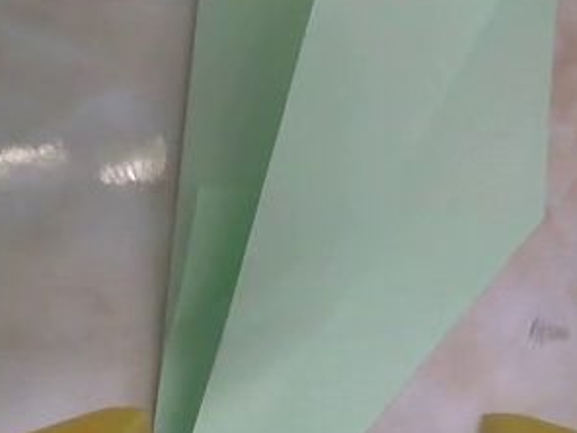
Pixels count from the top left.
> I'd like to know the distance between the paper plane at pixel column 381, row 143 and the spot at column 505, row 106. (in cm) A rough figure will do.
about 4 cm
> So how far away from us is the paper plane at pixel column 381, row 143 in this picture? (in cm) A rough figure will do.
about 16 cm
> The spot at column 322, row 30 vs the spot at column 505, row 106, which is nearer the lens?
the spot at column 322, row 30
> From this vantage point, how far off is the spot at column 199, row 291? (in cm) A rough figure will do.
about 14 cm
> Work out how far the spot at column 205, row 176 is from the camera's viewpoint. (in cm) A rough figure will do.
about 14 cm
